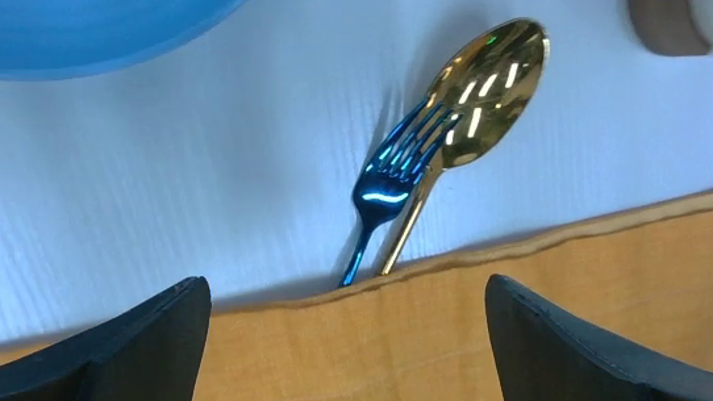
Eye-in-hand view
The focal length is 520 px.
Q: Seen from the camera, would moving rightward make the gripper's sideways miss of the gold spoon seen at x=490, y=86 worse?
A: no
Q: When a scanner sweeps this picture from top to bottom, does it reach the gold spoon seen at x=490, y=86 earlier than the blue fork seen at x=386, y=191?
A: yes
Q: Suppose the image is cut in two down the middle and only the left piece is saved. Is the gold spoon seen at x=490, y=86 in the saved piece?
A: no
